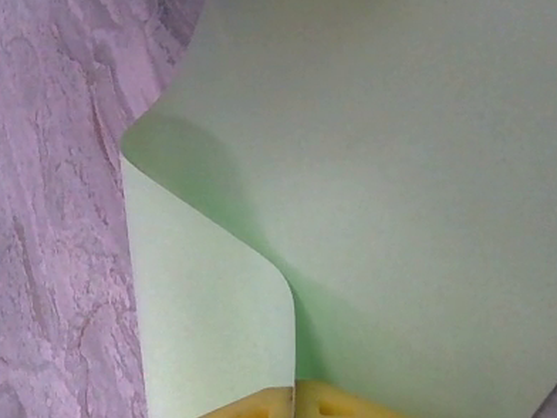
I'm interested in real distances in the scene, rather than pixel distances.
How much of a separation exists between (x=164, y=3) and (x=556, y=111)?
96 mm

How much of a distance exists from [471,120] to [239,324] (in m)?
0.058

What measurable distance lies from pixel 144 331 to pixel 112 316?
16 millimetres

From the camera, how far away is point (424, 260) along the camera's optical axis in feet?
0.280

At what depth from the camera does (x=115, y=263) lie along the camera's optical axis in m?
0.144

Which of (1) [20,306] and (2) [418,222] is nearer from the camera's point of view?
(2) [418,222]

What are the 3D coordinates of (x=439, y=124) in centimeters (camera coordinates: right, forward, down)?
(2.5, 8.4, -1.3)

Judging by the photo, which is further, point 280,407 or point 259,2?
point 259,2

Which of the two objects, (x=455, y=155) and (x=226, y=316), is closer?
(x=455, y=155)

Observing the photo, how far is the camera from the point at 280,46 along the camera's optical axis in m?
0.107

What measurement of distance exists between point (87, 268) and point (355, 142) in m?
0.092

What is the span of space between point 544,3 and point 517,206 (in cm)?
2.8

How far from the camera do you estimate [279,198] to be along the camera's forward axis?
0.348ft

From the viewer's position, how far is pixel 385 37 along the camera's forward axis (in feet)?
0.300

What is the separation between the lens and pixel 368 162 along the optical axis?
9.3 centimetres

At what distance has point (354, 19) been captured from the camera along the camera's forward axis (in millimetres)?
96

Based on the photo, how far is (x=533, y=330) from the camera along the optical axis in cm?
7.4

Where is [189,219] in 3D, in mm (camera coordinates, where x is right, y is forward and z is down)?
(-19, 122, 2)

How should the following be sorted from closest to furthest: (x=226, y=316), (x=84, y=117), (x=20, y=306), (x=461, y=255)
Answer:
(x=461, y=255)
(x=226, y=316)
(x=84, y=117)
(x=20, y=306)

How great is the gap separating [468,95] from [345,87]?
23mm

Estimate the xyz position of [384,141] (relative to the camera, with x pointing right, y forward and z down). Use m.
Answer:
(0.017, 0.091, -0.011)

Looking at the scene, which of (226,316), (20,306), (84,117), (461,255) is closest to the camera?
(461,255)

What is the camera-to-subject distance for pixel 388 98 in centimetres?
9.1
